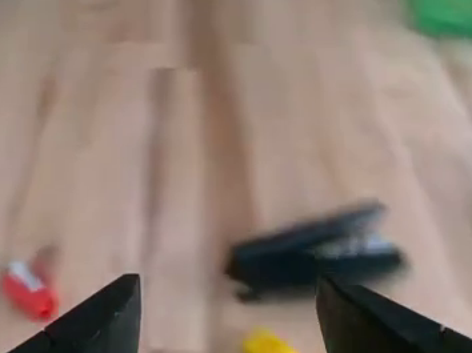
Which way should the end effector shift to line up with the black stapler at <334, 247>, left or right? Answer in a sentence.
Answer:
Pretty sure it's right.
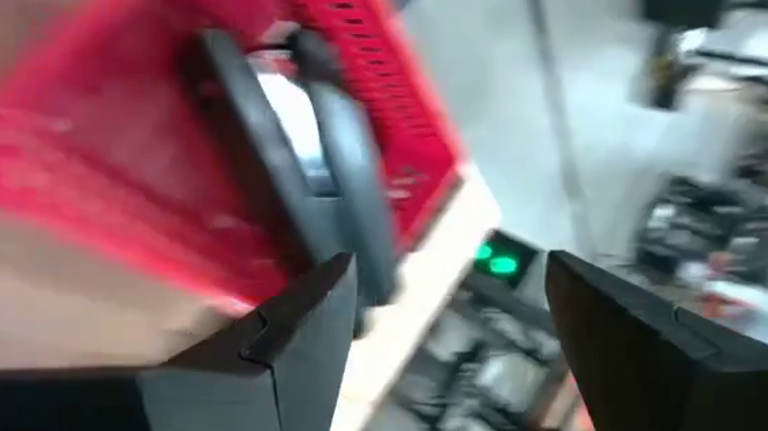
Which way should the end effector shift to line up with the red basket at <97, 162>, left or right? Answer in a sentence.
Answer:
Pretty sure it's left.
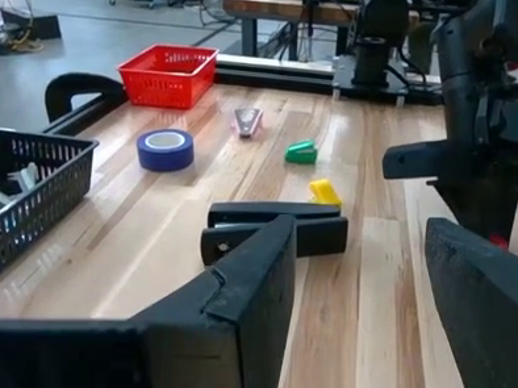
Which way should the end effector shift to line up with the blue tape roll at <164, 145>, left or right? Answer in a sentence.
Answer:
Pretty sure it's left.
